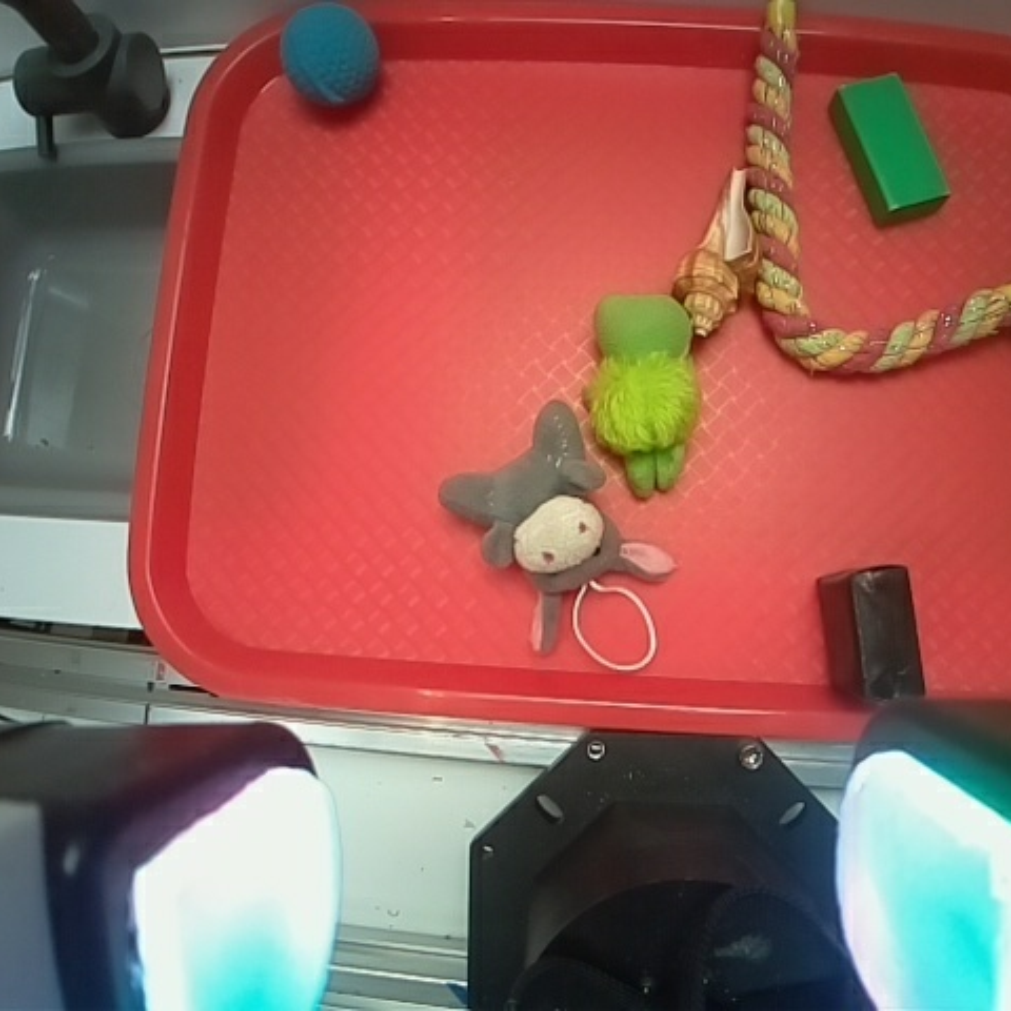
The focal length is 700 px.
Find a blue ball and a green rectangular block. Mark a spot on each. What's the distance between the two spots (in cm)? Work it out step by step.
Blue ball: pixel (329, 51), depth ≈ 28.7 cm
Green rectangular block: pixel (889, 144), depth ≈ 29.1 cm
Difference in the image plane ≈ 24.6 cm
Depth difference = 29.1 - 28.7 = 0.4 cm
Distance = √(difference in the image plane² + depth difference²) = √(24.6² + 0.4²) = 24.6 cm
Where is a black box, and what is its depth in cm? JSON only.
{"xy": [873, 628], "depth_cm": 23.5}
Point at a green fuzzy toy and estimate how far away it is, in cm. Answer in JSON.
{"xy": [647, 399], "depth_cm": 26.1}
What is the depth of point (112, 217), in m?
0.32
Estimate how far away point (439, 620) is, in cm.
29.0
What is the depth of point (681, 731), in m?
0.27
